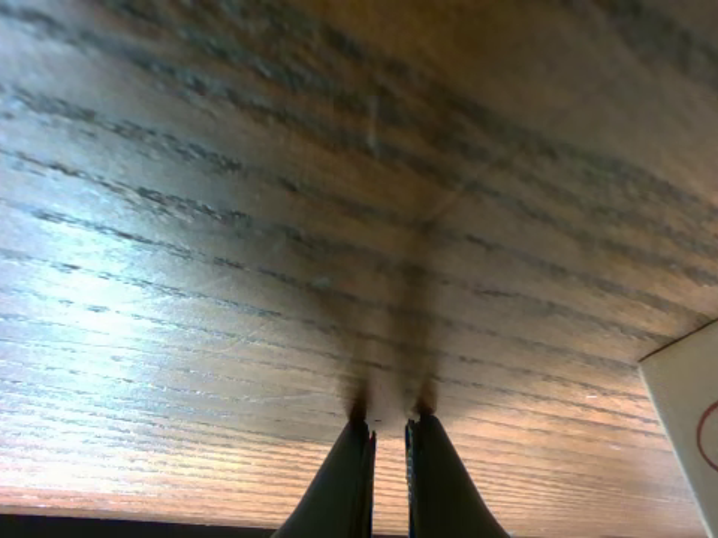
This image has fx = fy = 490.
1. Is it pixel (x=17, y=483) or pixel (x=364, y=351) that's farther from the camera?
As for pixel (x=17, y=483) and pixel (x=364, y=351), the farther away is pixel (x=17, y=483).
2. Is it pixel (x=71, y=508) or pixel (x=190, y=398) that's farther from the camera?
As for pixel (x=71, y=508) and pixel (x=190, y=398), the farther away is pixel (x=71, y=508).
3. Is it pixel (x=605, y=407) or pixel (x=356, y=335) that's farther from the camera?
As for pixel (x=605, y=407) and pixel (x=356, y=335), the farther away is pixel (x=605, y=407).
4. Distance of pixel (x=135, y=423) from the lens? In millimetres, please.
As far as I can tell, pixel (x=135, y=423) is 90 mm from the camera.
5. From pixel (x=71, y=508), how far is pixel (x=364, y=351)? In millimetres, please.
In the real scene, pixel (x=71, y=508) and pixel (x=364, y=351) are separated by 115 mm, point to point.
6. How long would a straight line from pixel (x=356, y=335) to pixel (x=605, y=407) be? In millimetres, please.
The segment joining pixel (x=356, y=335) and pixel (x=605, y=407) has a length of 60 mm.
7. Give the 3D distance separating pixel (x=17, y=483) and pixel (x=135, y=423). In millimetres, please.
Pixel (x=17, y=483) and pixel (x=135, y=423) sit about 50 mm from each other.
